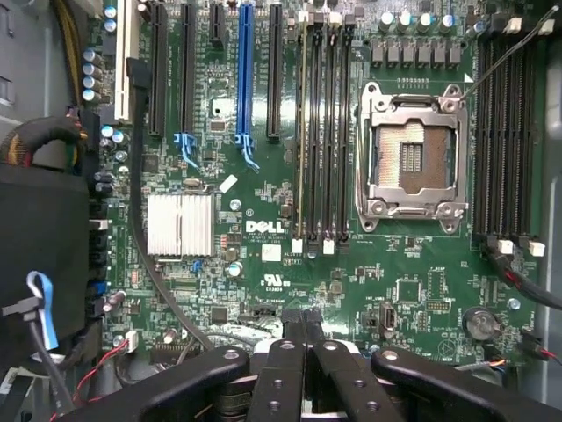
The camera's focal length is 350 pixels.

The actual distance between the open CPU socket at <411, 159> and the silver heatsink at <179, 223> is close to 16.6 cm.
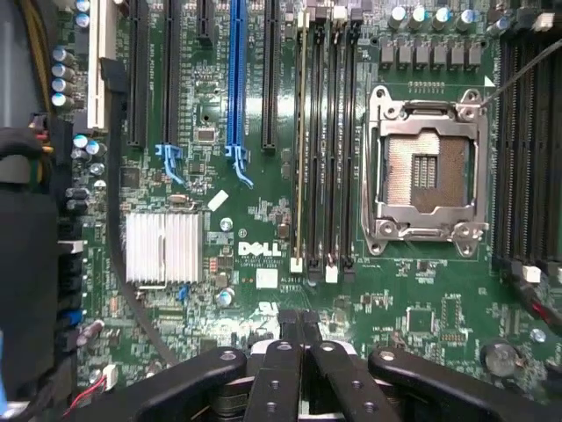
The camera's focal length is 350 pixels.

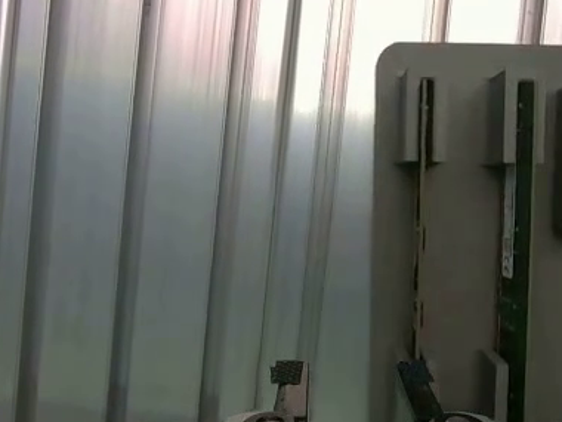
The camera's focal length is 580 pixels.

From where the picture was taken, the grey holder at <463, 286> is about 23.3 cm away.
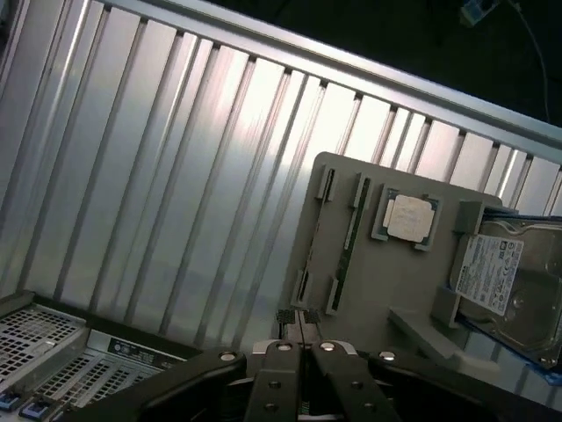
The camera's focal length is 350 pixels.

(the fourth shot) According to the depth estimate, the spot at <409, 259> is 36.5 cm from the camera.
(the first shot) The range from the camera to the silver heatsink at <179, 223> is 23.8 cm.
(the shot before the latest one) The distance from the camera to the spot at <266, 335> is 24.7 cm.
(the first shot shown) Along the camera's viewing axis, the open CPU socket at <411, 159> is 23.9 cm out.
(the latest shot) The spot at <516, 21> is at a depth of 116.2 cm.
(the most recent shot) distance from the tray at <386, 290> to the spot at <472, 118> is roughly 20.8 cm
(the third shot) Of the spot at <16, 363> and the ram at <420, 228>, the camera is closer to the ram at <420, 228>.
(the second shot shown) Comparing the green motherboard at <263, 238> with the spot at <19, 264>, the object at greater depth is the green motherboard at <263, 238>.
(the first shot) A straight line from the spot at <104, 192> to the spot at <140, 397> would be 19.6 cm long.
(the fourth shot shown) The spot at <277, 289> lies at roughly 36.8 cm from the camera.
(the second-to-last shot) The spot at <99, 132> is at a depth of 25.1 cm.
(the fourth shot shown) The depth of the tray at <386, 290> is 36.6 cm.
